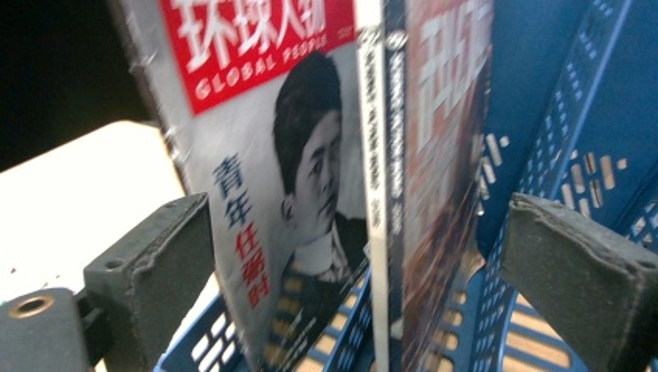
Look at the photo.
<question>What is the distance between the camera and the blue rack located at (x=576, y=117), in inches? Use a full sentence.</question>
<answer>The distance from the camera to the blue rack located at (x=576, y=117) is 6.5 inches.</answer>
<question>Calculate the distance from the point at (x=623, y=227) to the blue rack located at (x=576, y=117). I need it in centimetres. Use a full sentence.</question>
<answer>A straight line from the point at (x=623, y=227) to the blue rack located at (x=576, y=117) would be 16.3 centimetres long.</answer>
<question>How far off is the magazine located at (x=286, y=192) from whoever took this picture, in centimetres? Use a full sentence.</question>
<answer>The magazine located at (x=286, y=192) appears at a camera distance of 20.8 centimetres.</answer>
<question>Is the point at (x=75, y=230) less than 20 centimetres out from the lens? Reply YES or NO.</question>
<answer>NO</answer>
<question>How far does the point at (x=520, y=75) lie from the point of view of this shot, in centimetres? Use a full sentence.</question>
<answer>The z-distance from the camera to the point at (x=520, y=75) is 24.7 centimetres.</answer>
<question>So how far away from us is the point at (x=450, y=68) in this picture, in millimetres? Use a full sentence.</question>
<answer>The z-distance from the camera to the point at (x=450, y=68) is 133 millimetres.</answer>
